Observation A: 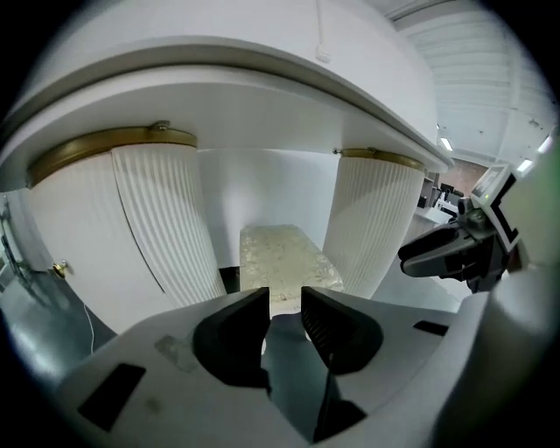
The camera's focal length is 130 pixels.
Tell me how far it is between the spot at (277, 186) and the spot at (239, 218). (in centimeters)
26.1

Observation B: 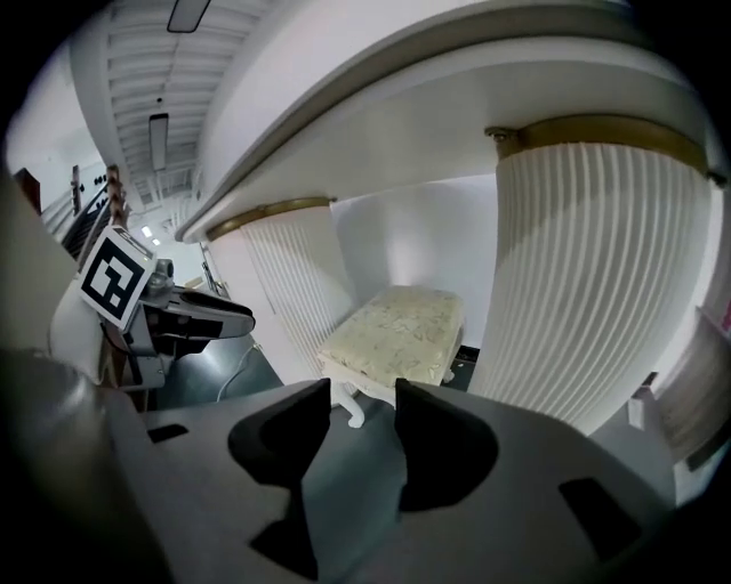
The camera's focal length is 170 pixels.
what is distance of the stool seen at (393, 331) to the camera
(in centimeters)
35.5

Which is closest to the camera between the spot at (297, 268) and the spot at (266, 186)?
spot at (266, 186)

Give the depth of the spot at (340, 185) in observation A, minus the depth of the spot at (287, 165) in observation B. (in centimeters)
22.3

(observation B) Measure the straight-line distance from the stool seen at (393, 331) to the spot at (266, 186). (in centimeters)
34.3

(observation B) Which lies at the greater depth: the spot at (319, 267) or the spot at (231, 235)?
spot at (319, 267)

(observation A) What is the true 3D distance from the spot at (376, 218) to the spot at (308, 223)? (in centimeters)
50.4

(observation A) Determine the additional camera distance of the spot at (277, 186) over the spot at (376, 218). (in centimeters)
33.9

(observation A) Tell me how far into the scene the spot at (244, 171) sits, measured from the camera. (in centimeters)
58.3

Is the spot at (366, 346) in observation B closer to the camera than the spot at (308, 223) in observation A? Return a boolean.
true

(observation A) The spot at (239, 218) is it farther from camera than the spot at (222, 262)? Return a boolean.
false

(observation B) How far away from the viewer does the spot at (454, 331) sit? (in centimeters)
33.9

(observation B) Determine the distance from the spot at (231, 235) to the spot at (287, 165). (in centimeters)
26.1

